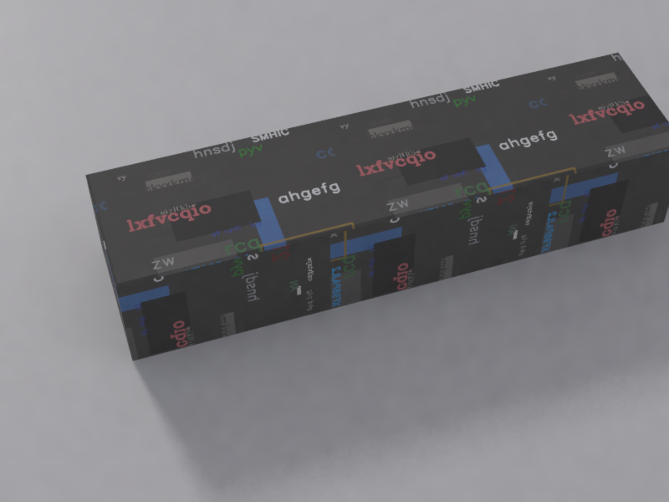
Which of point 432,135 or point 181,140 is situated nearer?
point 432,135

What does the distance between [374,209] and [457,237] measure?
0.031 metres

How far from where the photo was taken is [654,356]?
37.7cm

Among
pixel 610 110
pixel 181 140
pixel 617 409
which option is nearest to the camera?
pixel 617 409

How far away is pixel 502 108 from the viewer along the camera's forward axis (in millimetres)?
395

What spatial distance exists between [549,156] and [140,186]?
0.125 meters

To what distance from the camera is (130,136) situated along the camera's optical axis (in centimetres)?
44.1

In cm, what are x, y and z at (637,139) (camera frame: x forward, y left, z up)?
(38.5, -9.4, 3.5)

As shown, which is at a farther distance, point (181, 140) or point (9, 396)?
point (181, 140)

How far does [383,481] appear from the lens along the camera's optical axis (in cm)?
35.0

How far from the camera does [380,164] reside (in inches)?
14.93

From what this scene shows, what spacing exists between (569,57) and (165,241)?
0.188 metres

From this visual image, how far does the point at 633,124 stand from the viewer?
39.0 cm

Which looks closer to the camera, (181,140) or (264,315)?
(264,315)

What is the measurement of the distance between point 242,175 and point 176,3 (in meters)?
0.140

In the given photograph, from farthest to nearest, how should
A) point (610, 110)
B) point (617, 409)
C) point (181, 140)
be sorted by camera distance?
point (181, 140), point (610, 110), point (617, 409)

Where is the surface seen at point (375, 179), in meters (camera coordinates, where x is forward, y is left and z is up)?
(0.375, -0.012, 0.022)

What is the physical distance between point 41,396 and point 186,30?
0.564 feet

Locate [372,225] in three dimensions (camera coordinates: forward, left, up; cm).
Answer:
(36.5, -1.1, 0.8)

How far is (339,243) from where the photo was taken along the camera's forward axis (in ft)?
1.200

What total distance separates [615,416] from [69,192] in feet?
0.641

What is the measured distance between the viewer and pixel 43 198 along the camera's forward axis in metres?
0.421

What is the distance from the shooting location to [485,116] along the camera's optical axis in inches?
15.45
